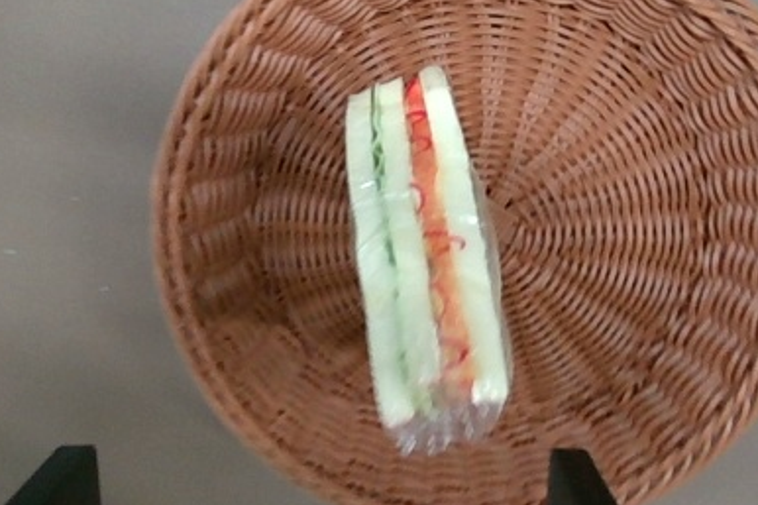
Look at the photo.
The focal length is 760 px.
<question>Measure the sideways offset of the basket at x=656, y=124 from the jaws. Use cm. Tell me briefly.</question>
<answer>13.9cm right, roughly.</answer>
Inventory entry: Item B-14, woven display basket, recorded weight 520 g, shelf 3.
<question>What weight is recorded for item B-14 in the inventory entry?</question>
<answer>520 g.</answer>
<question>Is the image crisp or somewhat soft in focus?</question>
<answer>Somewhat soft in focus.</answer>
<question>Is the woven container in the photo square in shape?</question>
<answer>No, it is round.</answer>
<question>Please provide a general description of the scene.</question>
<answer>A round, brown woven basket rests on a plain grey surface and holds what appears to be a wrapped sandwich with white, green and orange-red layers. Two dark gripper fingers are visible along the lower edge of the view.</answer>
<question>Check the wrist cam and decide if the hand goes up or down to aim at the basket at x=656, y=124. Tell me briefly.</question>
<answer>Move up in the image.</answer>
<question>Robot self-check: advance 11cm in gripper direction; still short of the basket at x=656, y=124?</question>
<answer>yes</answer>
